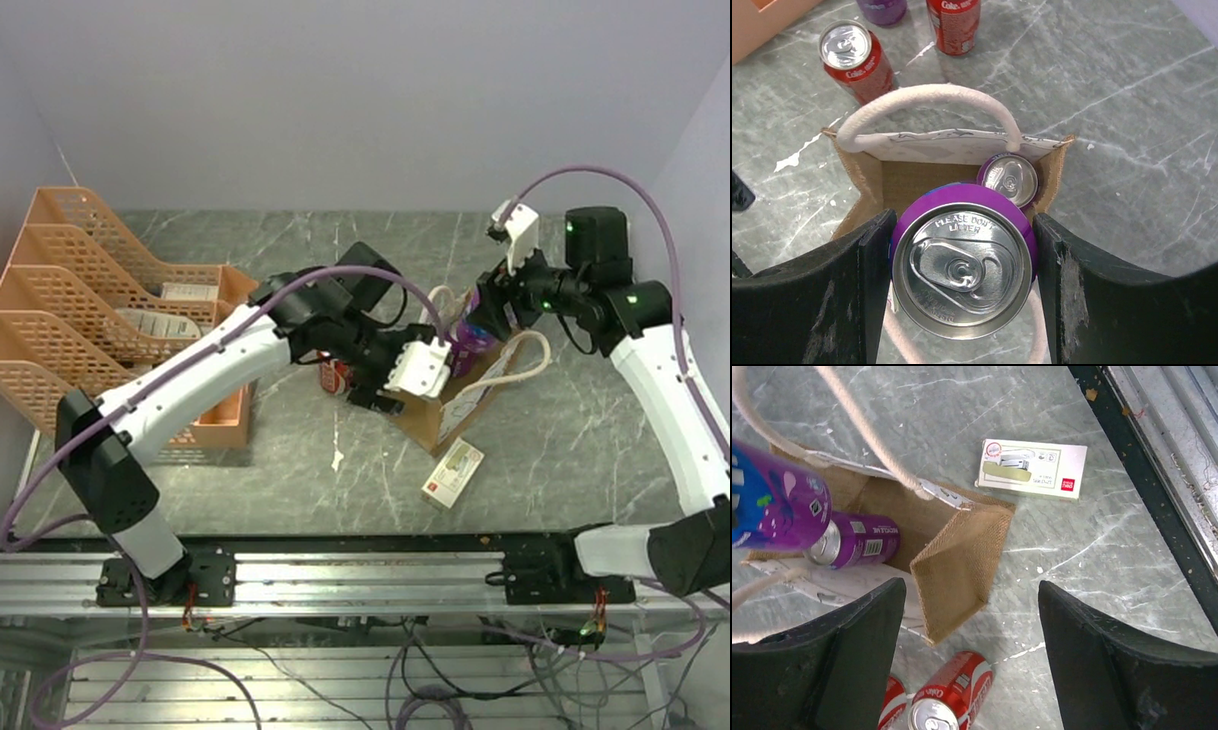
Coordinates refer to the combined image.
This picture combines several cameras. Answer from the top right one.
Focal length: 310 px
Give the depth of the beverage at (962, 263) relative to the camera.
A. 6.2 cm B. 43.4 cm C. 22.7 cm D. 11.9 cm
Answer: D
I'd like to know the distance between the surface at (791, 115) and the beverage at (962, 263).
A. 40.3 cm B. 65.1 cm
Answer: A
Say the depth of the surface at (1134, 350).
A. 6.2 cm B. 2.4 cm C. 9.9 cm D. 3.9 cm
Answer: A
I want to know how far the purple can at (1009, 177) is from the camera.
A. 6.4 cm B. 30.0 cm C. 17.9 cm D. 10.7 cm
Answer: B
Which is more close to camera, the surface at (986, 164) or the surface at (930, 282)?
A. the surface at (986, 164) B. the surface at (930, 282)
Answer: B
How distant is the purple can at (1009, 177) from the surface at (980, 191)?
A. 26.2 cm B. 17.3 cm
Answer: B
